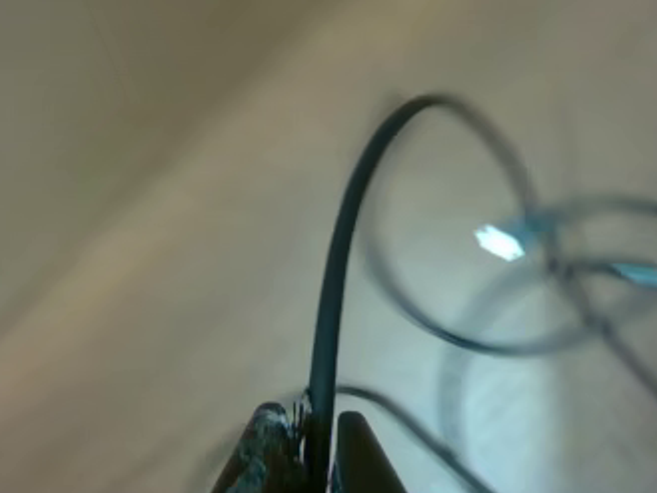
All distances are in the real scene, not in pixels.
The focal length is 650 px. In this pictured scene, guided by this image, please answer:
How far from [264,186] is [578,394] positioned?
248 mm

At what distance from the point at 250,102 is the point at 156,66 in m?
0.09

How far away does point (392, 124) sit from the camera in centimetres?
44.9

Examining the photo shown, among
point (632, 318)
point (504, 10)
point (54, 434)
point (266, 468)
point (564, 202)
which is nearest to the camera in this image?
point (266, 468)

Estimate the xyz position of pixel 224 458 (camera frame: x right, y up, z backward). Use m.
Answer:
(-0.069, -0.141, -0.441)

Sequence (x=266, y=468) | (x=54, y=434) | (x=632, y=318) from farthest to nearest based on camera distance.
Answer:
1. (x=54, y=434)
2. (x=632, y=318)
3. (x=266, y=468)

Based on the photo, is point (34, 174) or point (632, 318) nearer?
point (632, 318)

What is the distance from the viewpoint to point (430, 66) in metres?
0.45

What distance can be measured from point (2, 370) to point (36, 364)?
34 mm

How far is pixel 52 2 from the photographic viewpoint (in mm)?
339

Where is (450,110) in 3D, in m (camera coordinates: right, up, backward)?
(0.083, 0.093, -0.437)

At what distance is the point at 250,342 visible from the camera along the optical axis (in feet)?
1.48

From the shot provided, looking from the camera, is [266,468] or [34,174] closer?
[266,468]

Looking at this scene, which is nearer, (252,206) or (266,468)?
(266,468)

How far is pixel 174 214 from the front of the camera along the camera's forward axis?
49.3 centimetres

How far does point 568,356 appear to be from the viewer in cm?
38.4

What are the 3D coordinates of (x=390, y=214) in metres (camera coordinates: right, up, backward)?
(0.042, 0.022, -0.437)

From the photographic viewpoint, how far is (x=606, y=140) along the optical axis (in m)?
0.40

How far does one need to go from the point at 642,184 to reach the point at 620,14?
116 millimetres

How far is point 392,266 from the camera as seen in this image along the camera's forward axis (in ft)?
1.41

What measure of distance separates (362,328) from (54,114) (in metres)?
0.24

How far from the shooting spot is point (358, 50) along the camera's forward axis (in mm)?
469

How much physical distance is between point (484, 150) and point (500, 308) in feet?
0.34
